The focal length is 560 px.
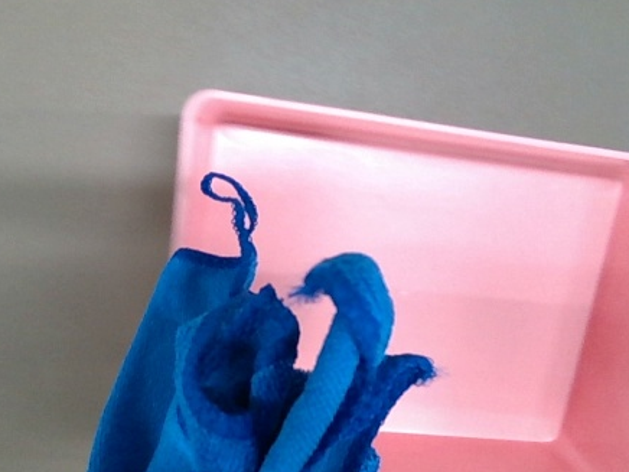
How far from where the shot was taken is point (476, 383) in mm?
431

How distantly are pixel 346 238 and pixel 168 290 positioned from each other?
0.224 metres

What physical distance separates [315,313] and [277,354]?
0.252 metres

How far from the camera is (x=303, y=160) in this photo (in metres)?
0.382

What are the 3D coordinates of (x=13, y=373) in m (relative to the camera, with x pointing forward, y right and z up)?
(0.382, -0.213, -0.097)

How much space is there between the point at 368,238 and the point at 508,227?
4.07 inches

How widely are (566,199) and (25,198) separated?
1.237 ft

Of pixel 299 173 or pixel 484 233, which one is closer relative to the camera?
pixel 299 173

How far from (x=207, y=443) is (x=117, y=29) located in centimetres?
30.4

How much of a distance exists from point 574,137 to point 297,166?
0.654 feet

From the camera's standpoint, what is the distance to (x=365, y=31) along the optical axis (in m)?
0.372

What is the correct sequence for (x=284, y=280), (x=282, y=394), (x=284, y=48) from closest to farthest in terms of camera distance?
(x=282, y=394)
(x=284, y=48)
(x=284, y=280)

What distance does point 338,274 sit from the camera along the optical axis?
0.461 feet

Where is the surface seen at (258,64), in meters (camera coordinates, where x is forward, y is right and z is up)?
(0.367, -0.037, 0.112)

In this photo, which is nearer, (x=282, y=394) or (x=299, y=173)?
(x=282, y=394)

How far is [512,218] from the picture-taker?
40.8 centimetres

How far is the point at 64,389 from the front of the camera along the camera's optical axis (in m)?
0.389

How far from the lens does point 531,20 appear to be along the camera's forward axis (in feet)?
1.264

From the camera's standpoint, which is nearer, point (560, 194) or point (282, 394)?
point (282, 394)

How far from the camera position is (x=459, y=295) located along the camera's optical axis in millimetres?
414

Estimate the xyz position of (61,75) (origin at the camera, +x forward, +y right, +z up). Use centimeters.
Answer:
(35.2, -16.1, 10.2)

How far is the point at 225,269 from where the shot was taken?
0.597 feet

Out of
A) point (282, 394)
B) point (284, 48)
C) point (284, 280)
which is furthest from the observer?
point (284, 280)
